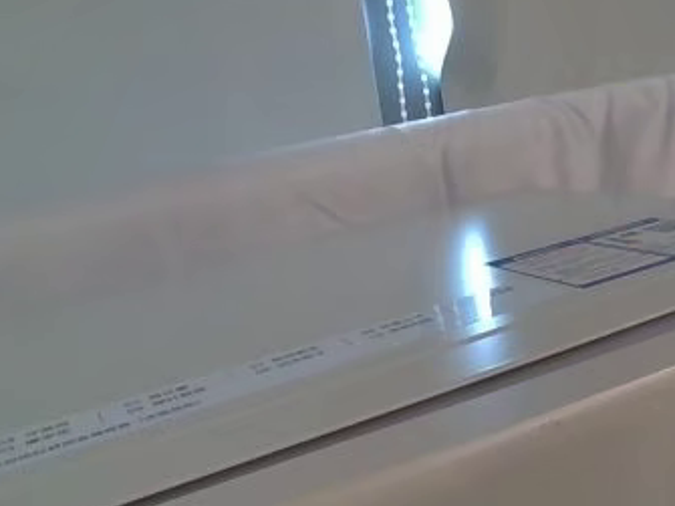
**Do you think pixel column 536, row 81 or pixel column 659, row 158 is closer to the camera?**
Pixel column 659, row 158.

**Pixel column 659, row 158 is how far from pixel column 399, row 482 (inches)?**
19.9 in.

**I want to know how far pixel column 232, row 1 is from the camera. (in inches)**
28.4 in.

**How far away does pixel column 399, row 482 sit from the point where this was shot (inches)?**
6.9 in.

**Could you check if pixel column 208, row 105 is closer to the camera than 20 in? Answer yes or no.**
No.

